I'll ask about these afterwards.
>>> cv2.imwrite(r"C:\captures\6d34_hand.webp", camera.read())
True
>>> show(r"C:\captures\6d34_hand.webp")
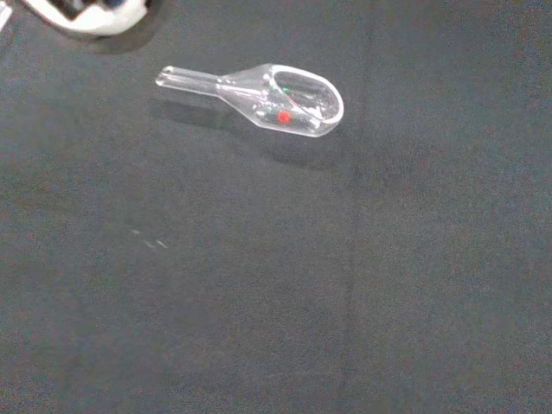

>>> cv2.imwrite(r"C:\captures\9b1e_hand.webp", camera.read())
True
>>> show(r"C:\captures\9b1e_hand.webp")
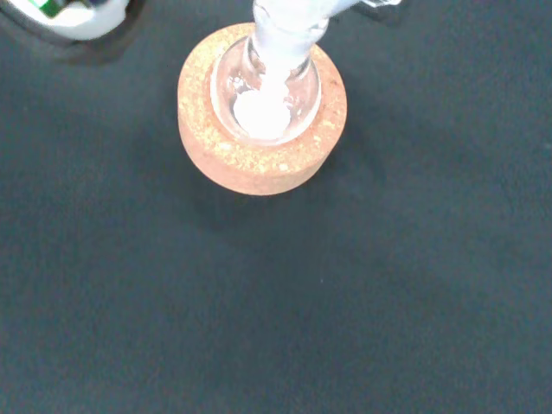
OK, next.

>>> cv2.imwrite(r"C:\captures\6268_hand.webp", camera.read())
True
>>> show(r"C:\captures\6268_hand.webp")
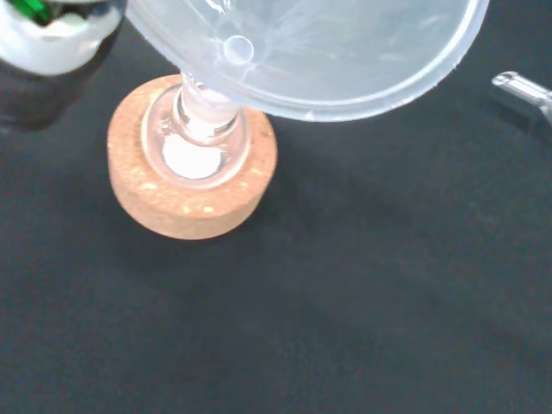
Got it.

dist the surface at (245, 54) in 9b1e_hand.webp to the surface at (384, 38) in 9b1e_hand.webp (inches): 4.6
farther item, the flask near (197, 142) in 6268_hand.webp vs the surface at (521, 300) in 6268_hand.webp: surface at (521, 300) in 6268_hand.webp
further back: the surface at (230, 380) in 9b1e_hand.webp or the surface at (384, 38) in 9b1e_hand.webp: surface at (384, 38) in 9b1e_hand.webp
